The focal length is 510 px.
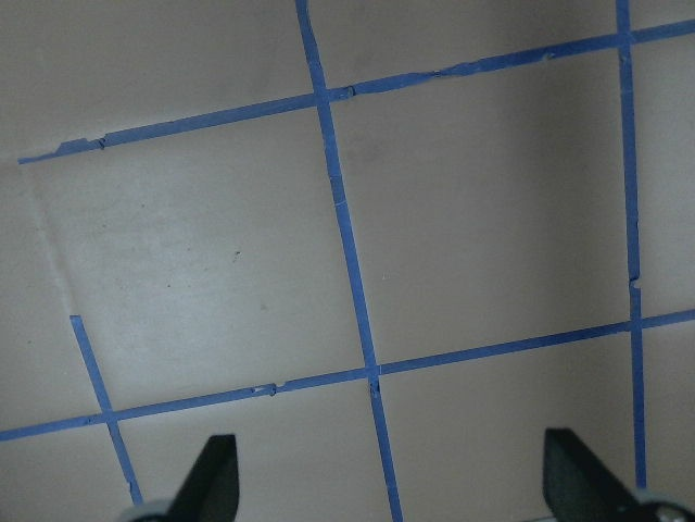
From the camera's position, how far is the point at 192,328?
0.45 meters

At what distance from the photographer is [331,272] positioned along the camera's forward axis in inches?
17.12

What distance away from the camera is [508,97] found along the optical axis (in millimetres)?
399

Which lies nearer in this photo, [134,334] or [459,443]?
[134,334]

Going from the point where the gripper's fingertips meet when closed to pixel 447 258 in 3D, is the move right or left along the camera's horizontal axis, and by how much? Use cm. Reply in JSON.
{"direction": "right", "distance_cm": 7.2}

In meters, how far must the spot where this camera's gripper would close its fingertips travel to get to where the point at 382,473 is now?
0.36

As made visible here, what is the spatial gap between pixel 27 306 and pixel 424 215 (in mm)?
352

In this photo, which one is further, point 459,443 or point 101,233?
point 459,443

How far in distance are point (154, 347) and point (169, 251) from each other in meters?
0.09

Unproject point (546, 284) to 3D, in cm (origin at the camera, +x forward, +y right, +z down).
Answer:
(44.0, 17.1, 2.0)

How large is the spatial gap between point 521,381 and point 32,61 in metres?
0.49

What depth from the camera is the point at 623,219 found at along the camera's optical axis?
42.5cm

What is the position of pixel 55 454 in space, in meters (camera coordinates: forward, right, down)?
(0.478, -0.279, 0.183)

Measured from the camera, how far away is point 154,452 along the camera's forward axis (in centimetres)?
47.9

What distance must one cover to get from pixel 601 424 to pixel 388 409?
202 millimetres

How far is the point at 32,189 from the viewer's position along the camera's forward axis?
413 mm

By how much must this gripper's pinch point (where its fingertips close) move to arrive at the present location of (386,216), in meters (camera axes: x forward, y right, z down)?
(0.263, 0.019, -0.095)

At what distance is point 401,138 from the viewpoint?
0.41 metres

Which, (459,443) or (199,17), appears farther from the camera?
(459,443)

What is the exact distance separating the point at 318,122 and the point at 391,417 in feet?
0.89

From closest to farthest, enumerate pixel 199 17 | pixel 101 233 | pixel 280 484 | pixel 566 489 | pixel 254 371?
pixel 566 489 < pixel 199 17 < pixel 101 233 < pixel 254 371 < pixel 280 484

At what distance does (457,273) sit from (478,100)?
0.468ft

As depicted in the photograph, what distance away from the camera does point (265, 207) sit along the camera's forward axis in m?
0.42

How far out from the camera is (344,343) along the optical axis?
0.45 metres

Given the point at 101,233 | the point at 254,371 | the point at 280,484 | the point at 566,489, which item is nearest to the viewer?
the point at 566,489

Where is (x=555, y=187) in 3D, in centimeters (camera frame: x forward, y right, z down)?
(41.8, 17.0, -6.1)

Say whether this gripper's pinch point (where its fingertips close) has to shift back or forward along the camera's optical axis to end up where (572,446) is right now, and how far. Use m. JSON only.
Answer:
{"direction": "back", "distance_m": 0.029}
